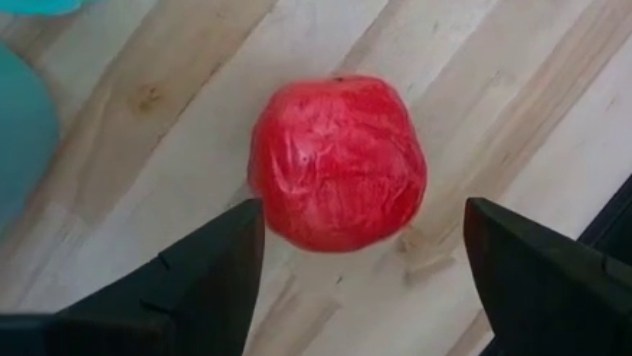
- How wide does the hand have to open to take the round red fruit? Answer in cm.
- 7.0 cm
